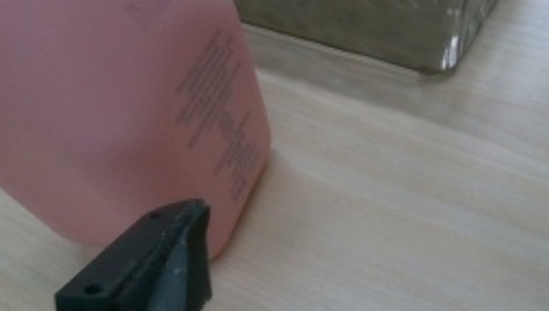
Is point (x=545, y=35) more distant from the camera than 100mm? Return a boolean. true
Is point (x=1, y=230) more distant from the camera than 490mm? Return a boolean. false
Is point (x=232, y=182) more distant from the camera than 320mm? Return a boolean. false
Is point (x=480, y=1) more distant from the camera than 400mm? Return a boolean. false
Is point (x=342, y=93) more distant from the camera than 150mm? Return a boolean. true
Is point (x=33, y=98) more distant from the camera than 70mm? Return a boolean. true
